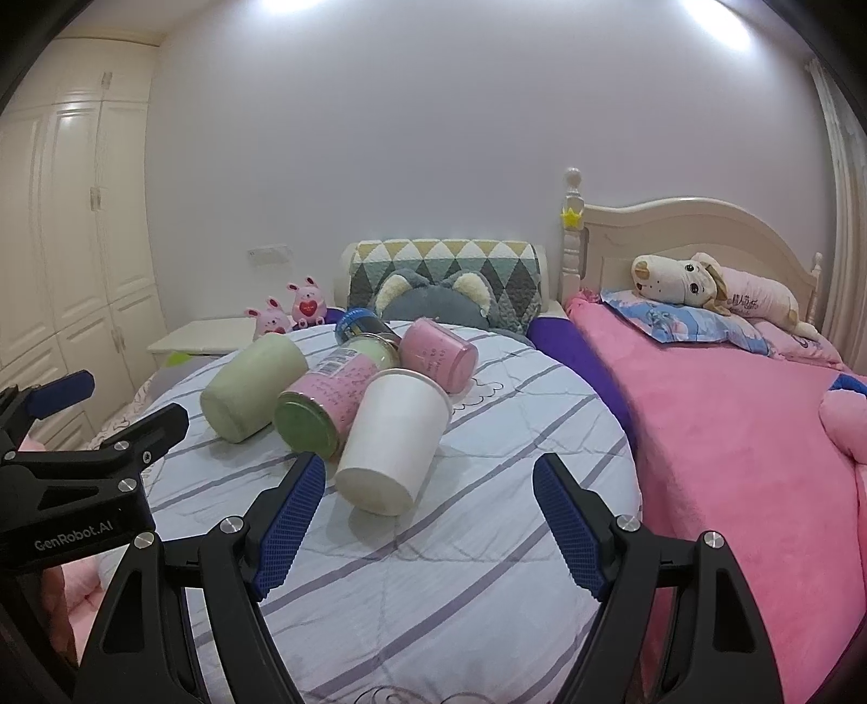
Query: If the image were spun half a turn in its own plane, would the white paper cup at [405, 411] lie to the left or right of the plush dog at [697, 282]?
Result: right
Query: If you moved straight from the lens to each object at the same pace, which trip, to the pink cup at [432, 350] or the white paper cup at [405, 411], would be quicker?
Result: the white paper cup
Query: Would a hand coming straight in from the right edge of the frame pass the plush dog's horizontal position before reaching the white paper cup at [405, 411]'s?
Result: yes
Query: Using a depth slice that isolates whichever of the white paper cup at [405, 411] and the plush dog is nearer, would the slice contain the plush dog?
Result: no
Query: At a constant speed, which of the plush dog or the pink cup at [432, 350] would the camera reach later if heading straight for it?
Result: the plush dog
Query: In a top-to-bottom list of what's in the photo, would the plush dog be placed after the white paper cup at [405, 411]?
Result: no
